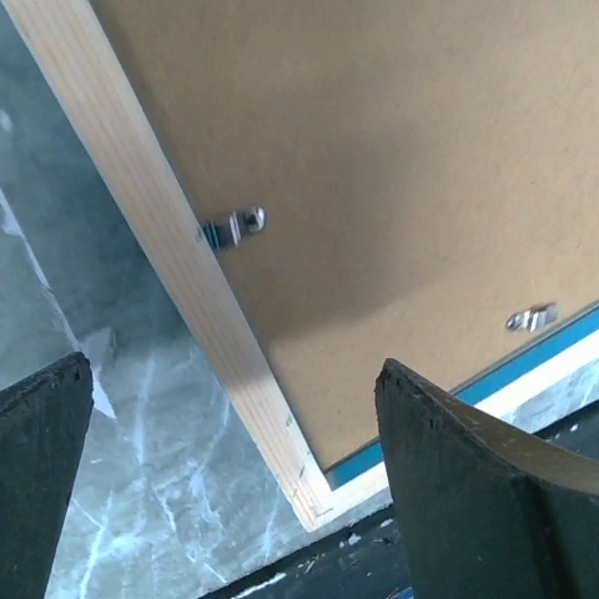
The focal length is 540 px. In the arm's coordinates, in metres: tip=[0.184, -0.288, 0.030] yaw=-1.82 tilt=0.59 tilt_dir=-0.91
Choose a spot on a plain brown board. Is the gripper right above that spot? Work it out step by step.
Plain brown board: pixel (487, 150)
Going straight down, the gripper lands at: (213, 336)
Error right in the image ≈ 0.089 m
Error up in the image ≈ 0.052 m
Image right, in the arm's axes = (cos(yaw), sin(yaw)) = (cos(-1.82), sin(-1.82)) = (-0.247, -0.969)
Image up, in the arm's axes = (-sin(yaw), cos(yaw)) = (0.969, -0.247)
Move = error right * image right + error up * image up = 0.089 * (-0.247, -0.969) + 0.052 * (0.969, -0.247) = (0.028, -0.099) m
New position = tip + move = (0.184, -0.288) + (0.028, -0.099) = (0.212, -0.387) m
Distance to move = sqrt(0.028^2 + (-0.099)^2) = 0.103 m
Lined up (within 0.02 m)? 0.103 >= 0.02, so no
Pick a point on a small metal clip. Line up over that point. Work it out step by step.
Small metal clip: pixel (538, 317)
Going straight down, the gripper lands at: (213, 336)
Error right in the image ≈ 0.134 m
Error up in the image ≈ -0.016 m (as if seen from straight overhead; perspective puts the point's pixel above the landing spot)
Image right, in the arm's axes = (cos(yaw), sin(yaw)) = (cos(-1.82), sin(-1.82)) = (-0.247, -0.969)
Image up, in the arm's axes = (-sin(yaw), cos(yaw)) = (0.969, -0.247)
Move = error right * image right + error up * image up = 0.134 * (-0.247, -0.969) + (-0.016) * (0.969, -0.247) = (-0.049, -0.126) m
New position = tip + move = (0.184, -0.288) + (-0.049, -0.126) = (0.135, -0.414) m
Distance to move = sqrt((-0.049)^2 + (-0.126)^2) = 0.135 m
Lined up to begin with (within 0.02 m)? 0.135 >= 0.02, so no
